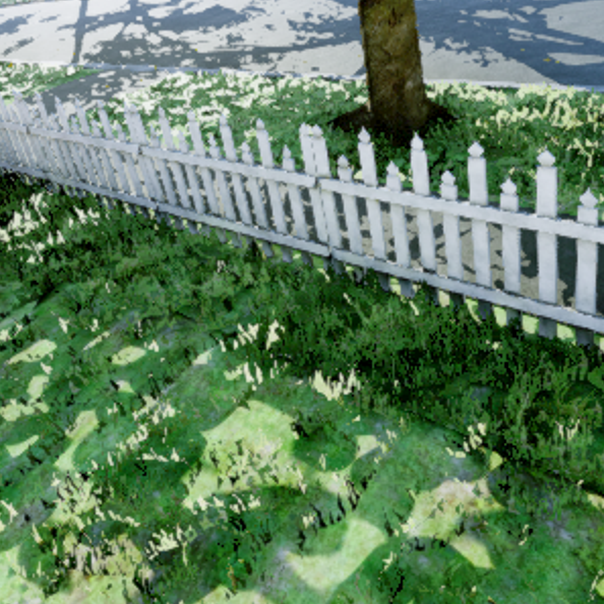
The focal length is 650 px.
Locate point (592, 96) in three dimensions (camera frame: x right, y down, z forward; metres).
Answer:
(3.10, -2.25, 7.03)

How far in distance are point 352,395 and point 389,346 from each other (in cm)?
37

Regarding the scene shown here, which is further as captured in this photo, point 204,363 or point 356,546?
point 204,363

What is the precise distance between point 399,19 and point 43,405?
15.7 ft

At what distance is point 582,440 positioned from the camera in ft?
11.4

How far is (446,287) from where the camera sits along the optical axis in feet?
14.4

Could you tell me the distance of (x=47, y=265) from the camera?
574 centimetres

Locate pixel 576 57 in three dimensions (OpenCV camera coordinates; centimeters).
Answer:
(347, -314, 821)

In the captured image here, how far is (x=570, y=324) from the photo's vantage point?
13.9 feet

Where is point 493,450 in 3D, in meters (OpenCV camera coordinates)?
(0.92, 0.69, 3.52)

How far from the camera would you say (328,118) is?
7.73 meters

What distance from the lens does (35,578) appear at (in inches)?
128

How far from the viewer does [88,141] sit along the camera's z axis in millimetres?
6111

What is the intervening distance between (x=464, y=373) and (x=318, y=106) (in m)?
5.03

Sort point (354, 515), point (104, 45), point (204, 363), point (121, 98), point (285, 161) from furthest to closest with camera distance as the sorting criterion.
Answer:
point (104, 45) → point (121, 98) → point (285, 161) → point (204, 363) → point (354, 515)

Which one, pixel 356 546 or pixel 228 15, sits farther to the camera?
pixel 228 15

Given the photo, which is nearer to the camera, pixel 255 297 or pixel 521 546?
pixel 521 546

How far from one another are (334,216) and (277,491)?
198 centimetres

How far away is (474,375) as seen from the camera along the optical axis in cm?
398

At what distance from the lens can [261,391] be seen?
400 cm

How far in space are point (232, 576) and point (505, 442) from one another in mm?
1491

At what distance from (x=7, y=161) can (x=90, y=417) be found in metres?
4.92

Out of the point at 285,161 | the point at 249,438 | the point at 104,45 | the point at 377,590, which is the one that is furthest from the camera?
the point at 104,45
